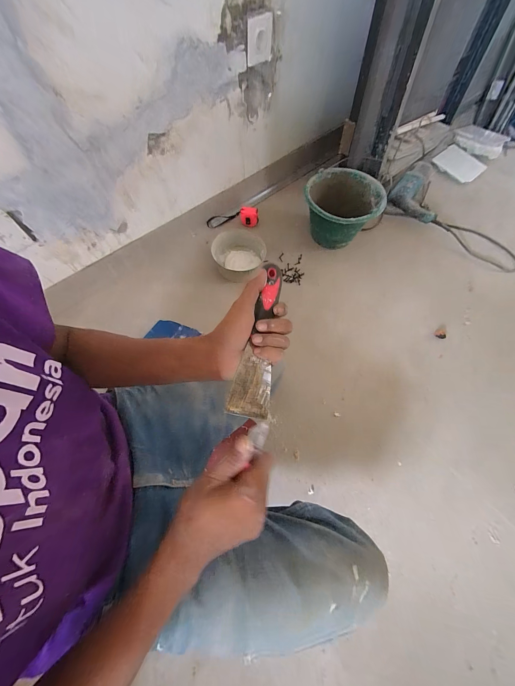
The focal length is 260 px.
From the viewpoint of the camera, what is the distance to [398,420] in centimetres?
73.8

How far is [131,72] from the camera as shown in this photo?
56.3 cm

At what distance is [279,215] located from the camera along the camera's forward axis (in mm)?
1190

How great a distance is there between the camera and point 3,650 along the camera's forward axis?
0.216 meters

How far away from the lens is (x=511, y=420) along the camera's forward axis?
74.4cm

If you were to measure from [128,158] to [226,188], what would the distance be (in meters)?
0.383

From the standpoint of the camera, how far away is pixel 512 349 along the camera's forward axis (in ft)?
2.712

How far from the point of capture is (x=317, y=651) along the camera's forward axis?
0.547 metres

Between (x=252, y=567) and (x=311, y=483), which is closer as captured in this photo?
(x=252, y=567)

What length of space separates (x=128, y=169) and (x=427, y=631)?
1287 mm

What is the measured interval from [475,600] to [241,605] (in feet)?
1.965

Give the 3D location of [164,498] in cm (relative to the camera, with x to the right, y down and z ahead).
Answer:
(-13.8, 23.0, 38.4)

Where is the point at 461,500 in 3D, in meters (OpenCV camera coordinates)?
(0.516, 0.400, 0.657)

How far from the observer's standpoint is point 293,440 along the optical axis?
2.350 ft

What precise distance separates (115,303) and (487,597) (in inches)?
49.31

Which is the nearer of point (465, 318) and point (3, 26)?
point (3, 26)

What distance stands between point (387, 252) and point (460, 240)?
0.297 m

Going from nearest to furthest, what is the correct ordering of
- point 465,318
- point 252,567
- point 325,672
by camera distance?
1. point 252,567
2. point 325,672
3. point 465,318

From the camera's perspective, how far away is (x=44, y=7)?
44.1 cm

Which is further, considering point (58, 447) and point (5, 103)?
point (5, 103)

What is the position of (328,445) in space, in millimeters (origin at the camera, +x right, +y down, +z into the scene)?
(196, 283, 713)

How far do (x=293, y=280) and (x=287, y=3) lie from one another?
735mm

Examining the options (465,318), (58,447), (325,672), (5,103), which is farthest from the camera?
(465,318)
